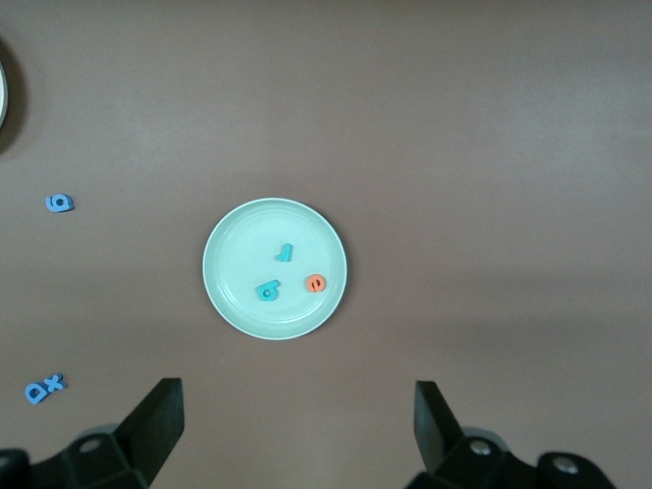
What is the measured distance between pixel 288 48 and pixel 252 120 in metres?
0.11

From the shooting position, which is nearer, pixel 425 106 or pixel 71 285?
pixel 425 106

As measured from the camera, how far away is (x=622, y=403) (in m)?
0.57

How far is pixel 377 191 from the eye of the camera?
1.783 ft

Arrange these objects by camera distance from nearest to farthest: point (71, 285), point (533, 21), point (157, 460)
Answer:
point (157, 460) → point (533, 21) → point (71, 285)

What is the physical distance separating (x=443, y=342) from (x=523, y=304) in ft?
0.41

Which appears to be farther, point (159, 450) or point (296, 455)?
point (296, 455)

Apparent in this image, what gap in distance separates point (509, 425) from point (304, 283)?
0.37 m

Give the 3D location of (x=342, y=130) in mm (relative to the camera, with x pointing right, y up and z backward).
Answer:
(19, 156, -534)

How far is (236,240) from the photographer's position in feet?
1.81

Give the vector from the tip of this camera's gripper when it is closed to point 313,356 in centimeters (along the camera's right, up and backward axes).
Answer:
(-1.2, -10.2, -41.8)

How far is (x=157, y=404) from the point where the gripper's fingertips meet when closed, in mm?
58

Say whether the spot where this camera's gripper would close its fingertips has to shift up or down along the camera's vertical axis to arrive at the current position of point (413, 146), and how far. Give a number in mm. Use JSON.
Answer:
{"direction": "up", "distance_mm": 195}

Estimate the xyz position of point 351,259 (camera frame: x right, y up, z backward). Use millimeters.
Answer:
(33, -19, -559)

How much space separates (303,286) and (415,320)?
0.552 ft

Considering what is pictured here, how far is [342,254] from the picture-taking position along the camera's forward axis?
0.54 meters

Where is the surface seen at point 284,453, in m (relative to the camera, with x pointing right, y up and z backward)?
(-0.068, -0.322, -0.607)

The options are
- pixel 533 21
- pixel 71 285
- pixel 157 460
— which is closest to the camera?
pixel 157 460

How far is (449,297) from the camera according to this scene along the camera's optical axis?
1.838 ft

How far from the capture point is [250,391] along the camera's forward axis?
59.4 cm

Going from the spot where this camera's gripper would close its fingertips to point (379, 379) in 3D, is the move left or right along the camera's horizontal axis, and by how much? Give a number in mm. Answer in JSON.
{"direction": "right", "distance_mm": 86}

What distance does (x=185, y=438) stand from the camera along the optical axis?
0.61 metres

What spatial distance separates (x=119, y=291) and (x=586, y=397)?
70.4cm

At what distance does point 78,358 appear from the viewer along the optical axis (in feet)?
1.97

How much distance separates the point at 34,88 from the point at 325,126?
0.41 meters

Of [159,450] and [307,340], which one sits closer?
[159,450]

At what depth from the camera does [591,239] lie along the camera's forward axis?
1.772ft
